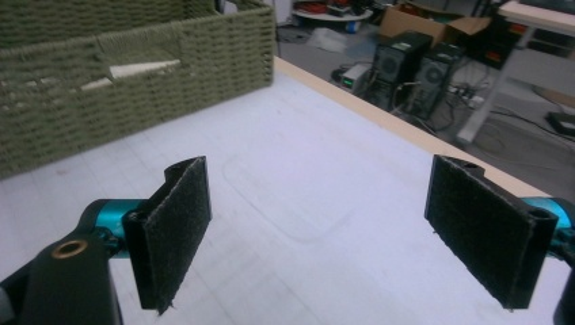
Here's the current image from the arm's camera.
Between the basket seen at (134, 75) and the point at (266, 241), the one lying at greater depth is the basket seen at (134, 75).
Looking at the point at (423, 25) and the point at (307, 191), what sits nearer the lens is the point at (307, 191).
From the lens, the point at (370, 305) is about 9.1 inches away.
The point at (545, 165) lies at roughly 57.8 inches from the camera.
In camera coordinates, the point at (300, 37) has a depth of 102.9 inches.
From where the picture was taken, the point at (516, 169) is about 56.3 inches away.
Measured in 3D, the distance from the basket seen at (134, 75) to the point at (516, 169) is 67.0 inches.
